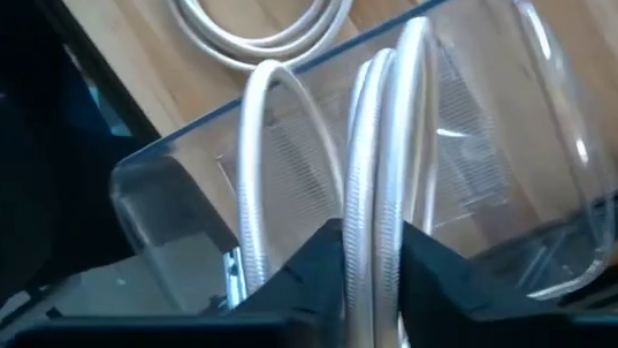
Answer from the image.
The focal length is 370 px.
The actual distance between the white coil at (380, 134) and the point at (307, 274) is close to 39 millimetres.
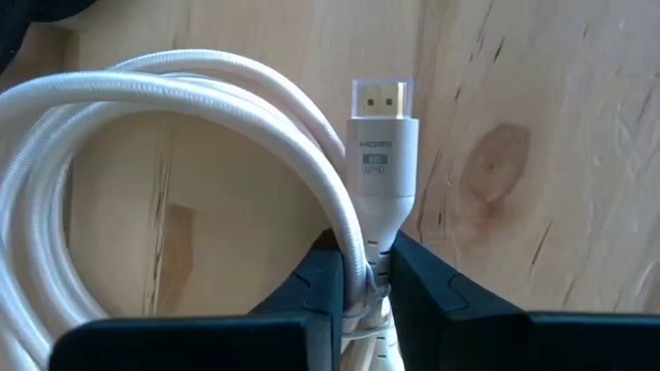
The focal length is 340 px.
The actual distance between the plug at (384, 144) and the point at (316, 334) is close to 56 millimetres.
